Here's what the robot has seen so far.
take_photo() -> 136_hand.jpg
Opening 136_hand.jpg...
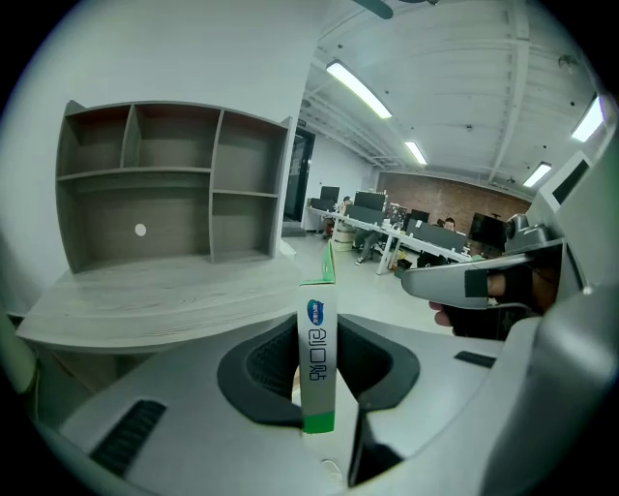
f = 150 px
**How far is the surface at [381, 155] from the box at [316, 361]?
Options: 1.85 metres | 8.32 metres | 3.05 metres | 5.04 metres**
5.04 metres

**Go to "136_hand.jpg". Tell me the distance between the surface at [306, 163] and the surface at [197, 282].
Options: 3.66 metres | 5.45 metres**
3.66 metres

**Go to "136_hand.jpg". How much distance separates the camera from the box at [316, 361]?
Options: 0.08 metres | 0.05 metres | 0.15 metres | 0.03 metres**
0.08 metres

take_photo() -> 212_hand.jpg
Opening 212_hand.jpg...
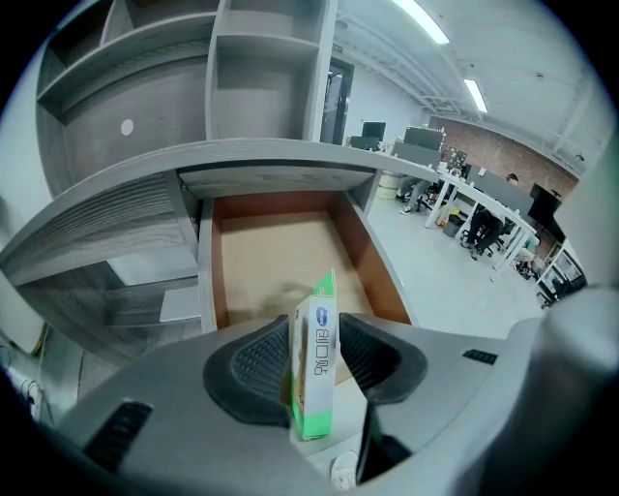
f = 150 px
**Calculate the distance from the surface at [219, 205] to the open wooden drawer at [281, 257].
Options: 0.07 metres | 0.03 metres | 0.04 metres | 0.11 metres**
0.11 metres

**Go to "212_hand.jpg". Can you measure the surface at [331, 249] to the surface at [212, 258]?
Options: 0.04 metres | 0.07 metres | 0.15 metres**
0.15 metres

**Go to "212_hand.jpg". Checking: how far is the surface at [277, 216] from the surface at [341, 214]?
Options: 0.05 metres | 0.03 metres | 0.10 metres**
0.10 metres

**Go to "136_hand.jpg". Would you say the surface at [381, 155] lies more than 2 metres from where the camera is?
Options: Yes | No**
Yes

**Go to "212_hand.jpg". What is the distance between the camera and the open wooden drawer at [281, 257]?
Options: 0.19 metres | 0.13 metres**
0.19 metres

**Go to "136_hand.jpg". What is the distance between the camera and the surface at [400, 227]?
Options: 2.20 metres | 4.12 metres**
2.20 metres

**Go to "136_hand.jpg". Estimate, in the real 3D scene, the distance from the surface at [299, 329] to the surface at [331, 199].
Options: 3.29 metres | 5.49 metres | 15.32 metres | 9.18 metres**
3.29 metres

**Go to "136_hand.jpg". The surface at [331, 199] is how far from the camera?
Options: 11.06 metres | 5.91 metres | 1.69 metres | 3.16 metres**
3.16 metres

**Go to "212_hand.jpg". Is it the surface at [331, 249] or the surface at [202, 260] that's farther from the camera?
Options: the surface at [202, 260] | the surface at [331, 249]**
the surface at [331, 249]

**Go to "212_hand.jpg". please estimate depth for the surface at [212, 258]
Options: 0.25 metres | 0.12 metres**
0.12 metres

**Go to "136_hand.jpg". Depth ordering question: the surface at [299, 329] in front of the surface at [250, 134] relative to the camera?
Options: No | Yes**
Yes

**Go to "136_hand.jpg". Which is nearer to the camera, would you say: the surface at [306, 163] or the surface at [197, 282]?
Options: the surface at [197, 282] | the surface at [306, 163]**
the surface at [197, 282]

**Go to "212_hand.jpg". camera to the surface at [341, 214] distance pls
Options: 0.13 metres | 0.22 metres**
0.22 metres

